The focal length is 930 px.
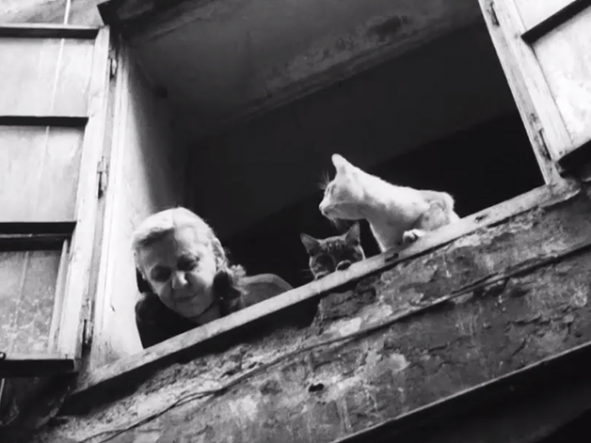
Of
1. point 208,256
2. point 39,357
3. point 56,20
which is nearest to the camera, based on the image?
point 39,357

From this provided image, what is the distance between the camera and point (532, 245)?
292 centimetres

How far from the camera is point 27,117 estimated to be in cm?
411

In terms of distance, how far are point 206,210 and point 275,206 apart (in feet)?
1.42

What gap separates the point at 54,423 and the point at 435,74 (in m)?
2.94

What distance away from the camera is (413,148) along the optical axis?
5427 mm

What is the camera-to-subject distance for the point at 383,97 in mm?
5231

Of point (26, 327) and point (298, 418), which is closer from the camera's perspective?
point (298, 418)

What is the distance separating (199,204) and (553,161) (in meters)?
2.61

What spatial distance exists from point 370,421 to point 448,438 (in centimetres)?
26

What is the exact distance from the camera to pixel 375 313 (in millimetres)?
3010

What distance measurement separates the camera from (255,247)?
17.9 feet

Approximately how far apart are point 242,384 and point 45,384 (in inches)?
30.1

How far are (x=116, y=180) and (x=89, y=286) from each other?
635 millimetres

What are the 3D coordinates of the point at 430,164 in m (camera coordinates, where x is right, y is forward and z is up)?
(0.78, 5.36, 0.33)

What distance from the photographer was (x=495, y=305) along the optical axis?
2833mm

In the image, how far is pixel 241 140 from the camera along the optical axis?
5.30 metres

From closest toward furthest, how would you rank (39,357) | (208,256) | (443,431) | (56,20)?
(443,431), (39,357), (208,256), (56,20)

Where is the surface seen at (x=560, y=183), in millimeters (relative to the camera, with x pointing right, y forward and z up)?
(875, 3060, 124)

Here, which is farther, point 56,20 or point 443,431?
point 56,20

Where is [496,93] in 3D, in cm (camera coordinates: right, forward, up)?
(114, 526, 73)

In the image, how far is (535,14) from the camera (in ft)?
11.7

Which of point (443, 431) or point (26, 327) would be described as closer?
point (443, 431)
